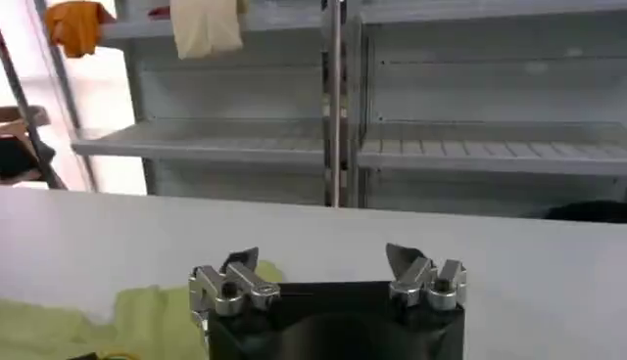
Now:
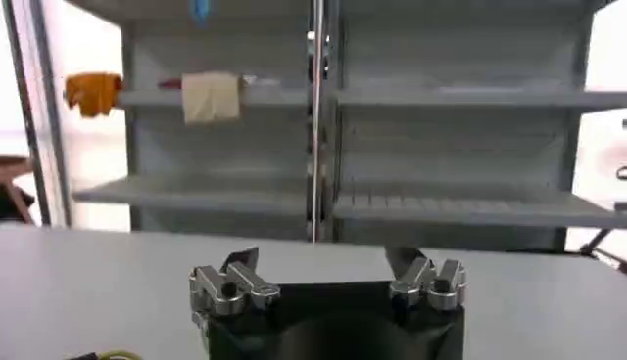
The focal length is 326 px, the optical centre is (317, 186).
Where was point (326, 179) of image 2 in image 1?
[348, 121]
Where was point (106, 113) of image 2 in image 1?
[91, 52]
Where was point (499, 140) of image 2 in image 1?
[567, 65]
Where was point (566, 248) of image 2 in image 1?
out of view
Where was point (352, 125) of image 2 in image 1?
[380, 54]
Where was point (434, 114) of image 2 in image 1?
[484, 35]
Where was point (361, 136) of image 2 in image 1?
[392, 67]
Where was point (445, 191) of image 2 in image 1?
[493, 132]
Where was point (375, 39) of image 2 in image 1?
out of view
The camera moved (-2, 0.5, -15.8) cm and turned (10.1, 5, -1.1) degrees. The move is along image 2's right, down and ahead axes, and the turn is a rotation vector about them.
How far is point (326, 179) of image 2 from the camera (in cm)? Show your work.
Same point in image 1: (348, 121)
Lens distortion: small
Corrected for the turn = (348, 121) rotated by (-10.1, -5, 1.1) degrees = (320, 180)
Disparity in x = 320 - 326 = -6 px, too small to triangulate
Depth by eye ≈ 96.6 cm
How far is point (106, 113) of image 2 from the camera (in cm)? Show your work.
Same point in image 1: (91, 52)
Lens distortion: small
Corrected for the turn = (91, 52) rotated by (-10.1, -5, 1.1) degrees = (63, 104)
Disparity in x = 63 - 106 = -43 px
Pixels from centre = 63 - 317 = -254 px
Depth = (focal length * move right - pixels from centre * move ahead) / disparity = (326 * (-2) - (-254) * (-15.8)) / (-43) = (-652 - 4013.2) / (-43) = -4665.2 / (-43) = 108.5 cm
